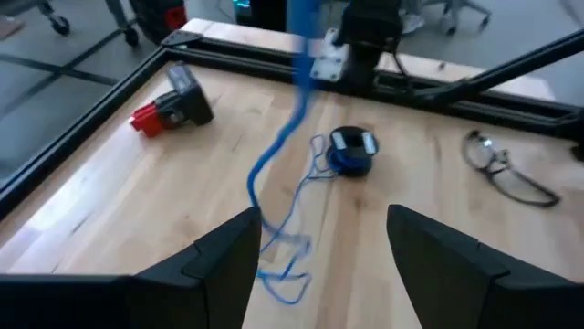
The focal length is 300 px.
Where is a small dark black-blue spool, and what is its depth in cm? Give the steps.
Pixel: (353, 153)
Edge pixels: (347, 175), (357, 127)
Size in the image = √((357 - 347)² + (175 - 127)²) = 49 px
Actual size ≈ 6.8 cm
Depth = focal length · actual size / size in the image = 300 · 6.8 / 49 = 41.6 cm
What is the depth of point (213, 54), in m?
0.57
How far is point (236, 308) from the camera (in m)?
0.08
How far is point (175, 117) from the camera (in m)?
0.42
